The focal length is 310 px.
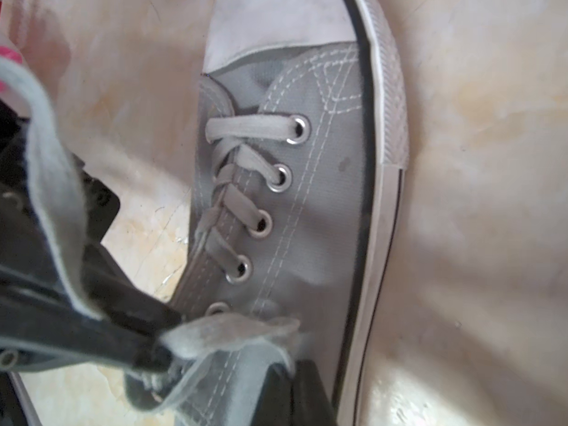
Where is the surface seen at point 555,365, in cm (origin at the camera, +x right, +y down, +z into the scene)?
(8.4, 4.4, 9.5)

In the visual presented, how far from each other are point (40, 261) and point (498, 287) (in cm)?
13.5

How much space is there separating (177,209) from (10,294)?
0.427 feet

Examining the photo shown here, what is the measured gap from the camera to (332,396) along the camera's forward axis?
4.15 inches

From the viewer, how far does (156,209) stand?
21.4cm

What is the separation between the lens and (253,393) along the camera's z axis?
0.097m

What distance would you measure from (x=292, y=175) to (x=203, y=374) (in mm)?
67

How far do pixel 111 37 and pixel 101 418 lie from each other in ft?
0.944

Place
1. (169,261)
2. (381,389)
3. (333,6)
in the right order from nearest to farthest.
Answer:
(333,6), (381,389), (169,261)

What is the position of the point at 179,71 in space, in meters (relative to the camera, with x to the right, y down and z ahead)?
(-0.068, -0.087, 0.204)

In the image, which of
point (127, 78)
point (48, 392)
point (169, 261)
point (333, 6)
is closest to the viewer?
point (333, 6)

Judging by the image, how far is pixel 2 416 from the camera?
33.8 cm

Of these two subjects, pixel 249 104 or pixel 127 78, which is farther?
pixel 127 78

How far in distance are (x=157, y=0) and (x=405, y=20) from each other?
185 millimetres

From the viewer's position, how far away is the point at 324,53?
10.1 cm

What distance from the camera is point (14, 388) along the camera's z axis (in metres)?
0.345

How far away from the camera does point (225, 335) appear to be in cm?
8.2

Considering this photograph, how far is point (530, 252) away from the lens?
9.8 centimetres

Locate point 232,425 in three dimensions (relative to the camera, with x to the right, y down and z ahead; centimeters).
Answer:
(-1.7, 6.5, 10.1)

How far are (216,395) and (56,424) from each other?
0.297 m

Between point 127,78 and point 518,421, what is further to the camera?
point 127,78

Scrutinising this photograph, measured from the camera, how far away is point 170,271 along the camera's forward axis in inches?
7.99

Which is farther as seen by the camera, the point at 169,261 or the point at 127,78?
the point at 127,78
